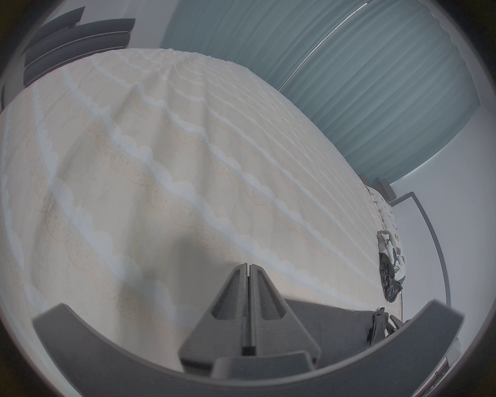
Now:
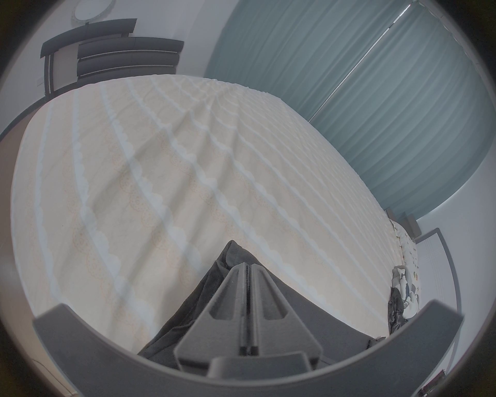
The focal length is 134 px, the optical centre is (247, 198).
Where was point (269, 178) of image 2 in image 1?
[257, 163]
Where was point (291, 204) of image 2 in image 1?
[288, 193]
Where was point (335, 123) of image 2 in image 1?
[306, 92]
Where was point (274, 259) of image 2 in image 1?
[287, 271]
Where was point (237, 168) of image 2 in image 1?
[215, 155]
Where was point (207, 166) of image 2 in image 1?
[170, 161]
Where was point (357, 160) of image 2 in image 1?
[330, 129]
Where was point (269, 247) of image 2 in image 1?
[279, 259]
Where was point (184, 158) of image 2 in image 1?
[133, 156]
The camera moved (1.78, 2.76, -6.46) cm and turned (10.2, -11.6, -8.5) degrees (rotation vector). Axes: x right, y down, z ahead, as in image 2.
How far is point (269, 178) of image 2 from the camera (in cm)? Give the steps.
Match in image 1: (257, 163)
Lens distortion: small
Corrected for the turn = (257, 163) rotated by (-10.2, 11.6, 8.5) degrees = (288, 191)
Parallax in x = 288 − 269 = 19 px
Pixels from centre = 288 − 247 = 41 px
Depth = (focal length × move right − pixels from centre × move ahead) ÷ parallax = (134 × 1.78 − 41 × (-6.46)) ÷ 19 = (238.52 − (-264.86)) ÷ 19 = 503.38 ÷ 19 = 26.5 cm
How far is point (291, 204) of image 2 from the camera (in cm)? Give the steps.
Match in image 1: (288, 193)
Lens distortion: small
Corrected for the turn = (288, 193) rotated by (-10.2, 11.6, 8.5) degrees = (319, 227)
Parallax in x = 319 − 291 = 28 px
Pixels from centre = 319 − 247 = 72 px
Depth = (focal length × move right − pixels from centre × move ahead) ÷ parallax = (134 × 1.78 − 72 × (-6.46)) ÷ 28 = (238.52 − (-465.12)) ÷ 28 = 703.64 ÷ 28 = 25.1 cm
